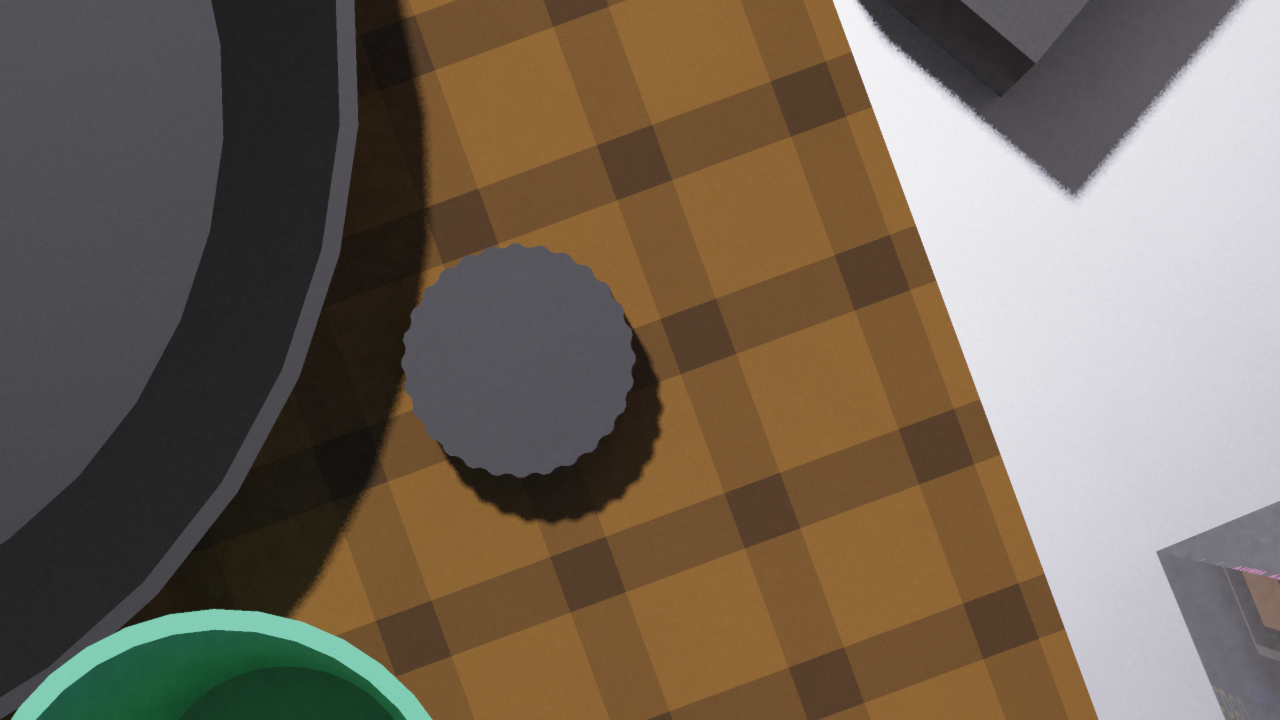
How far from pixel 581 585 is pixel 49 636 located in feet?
0.31

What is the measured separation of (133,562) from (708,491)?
10.2 centimetres

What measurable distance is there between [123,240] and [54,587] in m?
0.06

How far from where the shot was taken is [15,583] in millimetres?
565

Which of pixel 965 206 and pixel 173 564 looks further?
pixel 965 206

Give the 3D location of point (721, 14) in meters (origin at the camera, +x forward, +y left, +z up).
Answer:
(0.585, -0.014, 0.060)

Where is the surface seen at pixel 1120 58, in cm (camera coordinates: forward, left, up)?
(58.5, -8.4, 5.3)

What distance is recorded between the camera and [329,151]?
1.776 ft

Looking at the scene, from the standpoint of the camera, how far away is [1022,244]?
1.917 ft

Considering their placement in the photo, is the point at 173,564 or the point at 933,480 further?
the point at 933,480

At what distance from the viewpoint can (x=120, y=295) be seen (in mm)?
580

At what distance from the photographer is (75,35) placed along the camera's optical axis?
0.58 m

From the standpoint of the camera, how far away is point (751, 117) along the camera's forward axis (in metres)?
0.58

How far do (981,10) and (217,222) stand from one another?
0.14 metres

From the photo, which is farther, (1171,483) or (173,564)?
(1171,483)

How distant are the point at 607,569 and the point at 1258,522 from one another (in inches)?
4.40

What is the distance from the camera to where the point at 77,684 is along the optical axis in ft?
1.62

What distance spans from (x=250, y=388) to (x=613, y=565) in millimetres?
76

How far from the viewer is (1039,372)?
1.916 ft

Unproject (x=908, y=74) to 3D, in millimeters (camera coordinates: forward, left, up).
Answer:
(585, -47, 50)

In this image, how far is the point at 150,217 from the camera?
0.58 m
